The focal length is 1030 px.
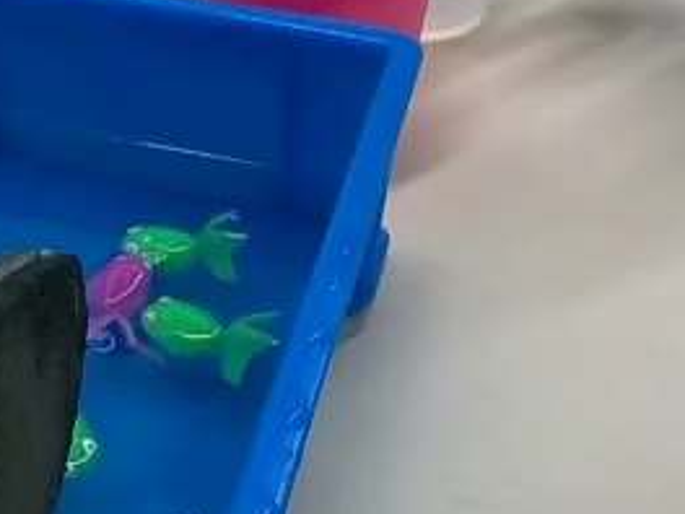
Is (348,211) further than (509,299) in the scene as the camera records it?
No

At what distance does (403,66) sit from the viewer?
0.302 meters

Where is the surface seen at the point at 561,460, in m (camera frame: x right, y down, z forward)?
(0.065, 0.061, 0.301)

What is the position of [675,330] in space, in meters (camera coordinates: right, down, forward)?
(0.115, 0.026, 0.350)

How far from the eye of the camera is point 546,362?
0.332m

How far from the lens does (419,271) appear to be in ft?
1.181

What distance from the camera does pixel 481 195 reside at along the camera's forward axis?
40.0cm

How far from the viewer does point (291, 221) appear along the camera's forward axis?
0.344m

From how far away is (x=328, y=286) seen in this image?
0.234m

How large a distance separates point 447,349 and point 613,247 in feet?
0.304

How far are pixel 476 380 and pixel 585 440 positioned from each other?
3.9cm

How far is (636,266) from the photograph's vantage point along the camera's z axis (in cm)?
37.7

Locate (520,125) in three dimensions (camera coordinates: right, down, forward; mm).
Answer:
(75, -55, 440)

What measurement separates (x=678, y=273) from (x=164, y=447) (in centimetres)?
20.6

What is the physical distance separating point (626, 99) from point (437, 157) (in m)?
0.105

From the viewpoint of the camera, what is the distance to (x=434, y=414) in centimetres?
30.8

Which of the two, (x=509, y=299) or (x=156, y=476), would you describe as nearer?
(x=156, y=476)

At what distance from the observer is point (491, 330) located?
1.117 ft

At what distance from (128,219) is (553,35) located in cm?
25.2

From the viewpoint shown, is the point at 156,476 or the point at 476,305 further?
the point at 476,305

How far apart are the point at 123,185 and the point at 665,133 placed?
235 mm
